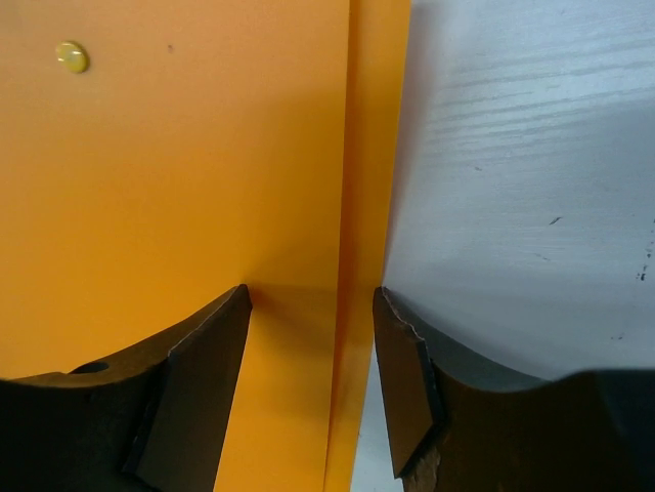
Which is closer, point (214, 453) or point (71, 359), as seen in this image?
point (214, 453)

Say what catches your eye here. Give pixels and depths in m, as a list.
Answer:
- bare desk (532,185): 0.113 m

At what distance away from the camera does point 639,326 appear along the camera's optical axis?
10.7 cm

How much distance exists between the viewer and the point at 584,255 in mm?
110

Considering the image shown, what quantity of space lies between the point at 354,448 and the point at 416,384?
99mm

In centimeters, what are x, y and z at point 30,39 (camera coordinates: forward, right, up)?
(13.3, -10.0, 7.1)

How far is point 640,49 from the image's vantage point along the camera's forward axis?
0.311 ft

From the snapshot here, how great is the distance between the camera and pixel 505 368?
3.09 inches

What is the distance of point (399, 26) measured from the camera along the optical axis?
114mm

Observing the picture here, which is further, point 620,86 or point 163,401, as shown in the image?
point 620,86

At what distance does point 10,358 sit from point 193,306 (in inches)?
4.78

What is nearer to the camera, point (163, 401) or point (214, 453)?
point (163, 401)

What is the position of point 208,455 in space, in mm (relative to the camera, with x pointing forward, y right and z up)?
(104, -31, -53)

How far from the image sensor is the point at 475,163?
0.120m

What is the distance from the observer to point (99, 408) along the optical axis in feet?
0.176

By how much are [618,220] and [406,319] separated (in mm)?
61

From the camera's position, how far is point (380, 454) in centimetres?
16.5

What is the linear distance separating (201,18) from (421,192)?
0.085 metres
